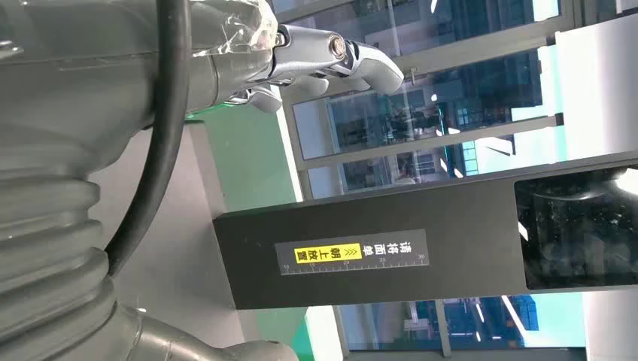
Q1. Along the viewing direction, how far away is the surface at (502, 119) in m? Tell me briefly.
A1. 2.24 meters.

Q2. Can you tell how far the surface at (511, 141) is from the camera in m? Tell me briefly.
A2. Close to 2.25 meters.

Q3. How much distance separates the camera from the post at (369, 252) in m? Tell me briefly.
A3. It's 0.44 meters away.

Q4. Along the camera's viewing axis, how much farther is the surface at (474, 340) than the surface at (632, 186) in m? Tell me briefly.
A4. 2.40 meters, approximately.

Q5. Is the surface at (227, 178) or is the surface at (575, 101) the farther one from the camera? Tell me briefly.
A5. My answer is the surface at (575, 101).

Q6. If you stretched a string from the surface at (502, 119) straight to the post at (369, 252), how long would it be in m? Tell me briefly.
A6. I get 2.23 meters.

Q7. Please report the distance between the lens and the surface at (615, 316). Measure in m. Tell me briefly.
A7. The depth is 2.19 meters.

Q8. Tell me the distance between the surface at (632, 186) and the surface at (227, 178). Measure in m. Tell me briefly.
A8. 0.54 meters or so.

